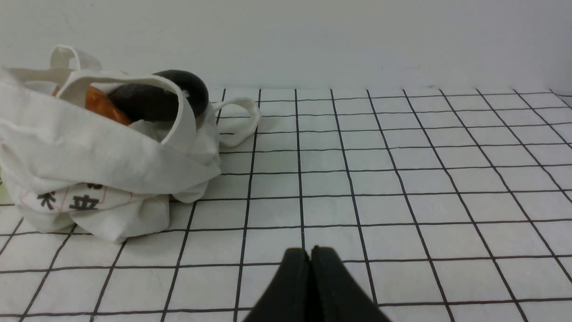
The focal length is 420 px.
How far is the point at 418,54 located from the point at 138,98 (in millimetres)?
395

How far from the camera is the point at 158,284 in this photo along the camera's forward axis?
1.038 ft

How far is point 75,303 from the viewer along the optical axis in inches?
11.85

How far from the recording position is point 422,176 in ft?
1.443

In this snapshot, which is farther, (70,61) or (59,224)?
(70,61)

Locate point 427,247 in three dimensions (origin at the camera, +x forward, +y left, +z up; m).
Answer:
(0.354, -0.118, -0.072)

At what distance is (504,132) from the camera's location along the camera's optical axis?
1.705 feet

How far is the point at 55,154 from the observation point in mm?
286

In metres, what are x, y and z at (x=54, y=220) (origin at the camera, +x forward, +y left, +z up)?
(0.333, 0.181, -0.046)

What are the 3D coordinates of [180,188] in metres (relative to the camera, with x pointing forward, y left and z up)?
(0.338, 0.084, -0.022)

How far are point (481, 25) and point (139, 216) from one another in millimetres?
495

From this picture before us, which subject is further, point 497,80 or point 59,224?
point 497,80

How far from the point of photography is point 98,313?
29.4cm

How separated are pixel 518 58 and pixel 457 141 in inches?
7.78

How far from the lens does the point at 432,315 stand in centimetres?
30.0

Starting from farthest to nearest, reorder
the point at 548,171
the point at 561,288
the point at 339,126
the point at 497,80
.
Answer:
the point at 497,80, the point at 339,126, the point at 548,171, the point at 561,288

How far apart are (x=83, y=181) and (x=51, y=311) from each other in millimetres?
94

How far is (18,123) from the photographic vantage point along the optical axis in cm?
28.9

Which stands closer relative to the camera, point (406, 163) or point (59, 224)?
point (59, 224)

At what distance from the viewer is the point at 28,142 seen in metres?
0.284

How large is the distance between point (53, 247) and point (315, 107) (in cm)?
35.2

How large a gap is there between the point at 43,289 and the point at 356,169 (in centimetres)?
30.0

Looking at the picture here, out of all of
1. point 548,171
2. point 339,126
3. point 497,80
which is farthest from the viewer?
point 497,80
